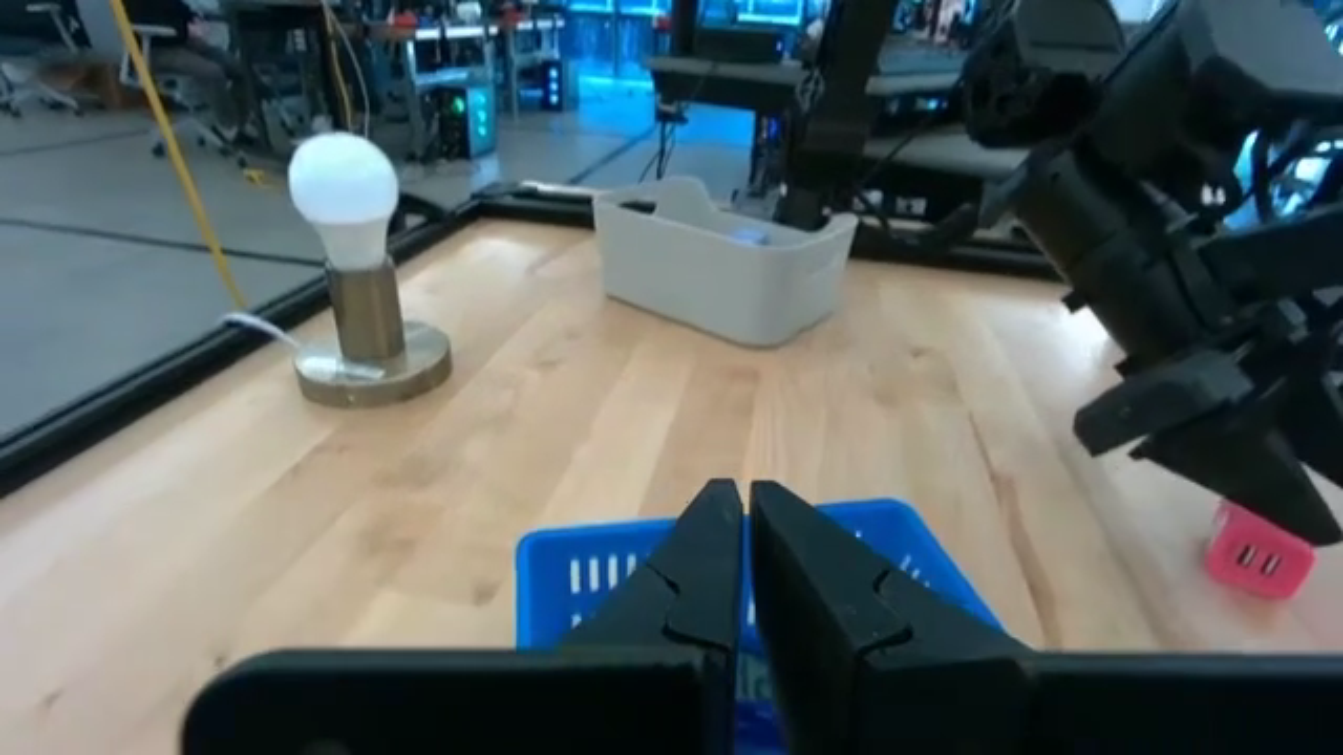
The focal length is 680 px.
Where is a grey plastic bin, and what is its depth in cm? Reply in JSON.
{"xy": [735, 273], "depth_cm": 50.1}
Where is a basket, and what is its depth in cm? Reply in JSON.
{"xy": [576, 558], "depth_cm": 24.5}
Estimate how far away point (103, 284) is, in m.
2.723
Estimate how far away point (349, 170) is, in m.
0.386
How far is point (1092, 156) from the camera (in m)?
0.315
